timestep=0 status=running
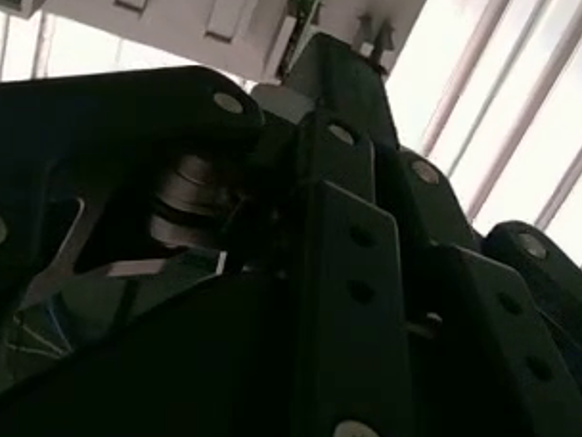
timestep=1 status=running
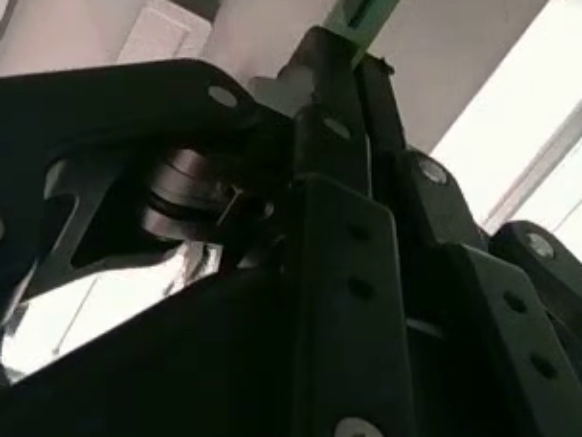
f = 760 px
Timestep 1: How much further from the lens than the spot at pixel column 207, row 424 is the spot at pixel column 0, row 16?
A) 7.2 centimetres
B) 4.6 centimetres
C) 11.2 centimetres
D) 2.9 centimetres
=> C
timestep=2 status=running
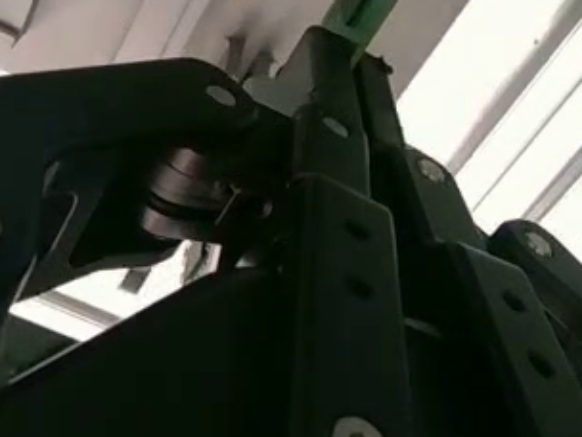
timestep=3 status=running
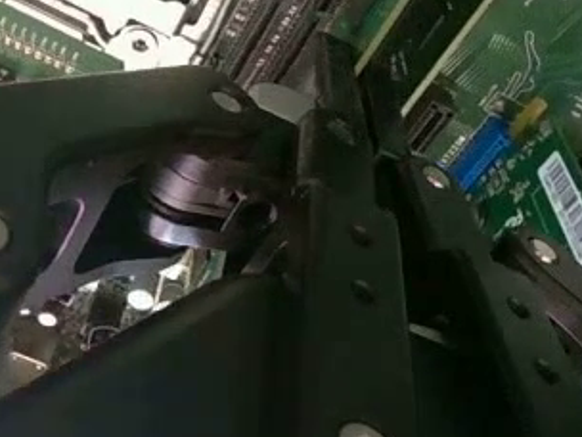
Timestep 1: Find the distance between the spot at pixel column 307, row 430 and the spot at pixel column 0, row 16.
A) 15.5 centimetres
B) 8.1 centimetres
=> A
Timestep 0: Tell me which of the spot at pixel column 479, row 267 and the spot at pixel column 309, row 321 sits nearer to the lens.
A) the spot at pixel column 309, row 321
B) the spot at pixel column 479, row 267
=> A
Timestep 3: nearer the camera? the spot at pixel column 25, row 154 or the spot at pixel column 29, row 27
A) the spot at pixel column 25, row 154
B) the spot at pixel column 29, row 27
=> A
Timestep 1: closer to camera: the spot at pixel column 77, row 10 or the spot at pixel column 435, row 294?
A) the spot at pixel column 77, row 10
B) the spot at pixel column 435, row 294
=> B
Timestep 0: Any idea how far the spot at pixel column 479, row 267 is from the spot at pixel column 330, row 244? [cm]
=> 2.5 centimetres
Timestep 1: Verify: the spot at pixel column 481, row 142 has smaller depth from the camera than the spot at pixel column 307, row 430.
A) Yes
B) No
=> B
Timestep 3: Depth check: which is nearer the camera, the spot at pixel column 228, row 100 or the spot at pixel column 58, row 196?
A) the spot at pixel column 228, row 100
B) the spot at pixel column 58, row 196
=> B
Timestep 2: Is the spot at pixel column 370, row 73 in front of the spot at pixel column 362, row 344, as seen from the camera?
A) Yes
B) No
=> B
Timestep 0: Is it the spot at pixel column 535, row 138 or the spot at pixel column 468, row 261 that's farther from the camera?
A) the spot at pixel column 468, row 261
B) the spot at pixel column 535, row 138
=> B
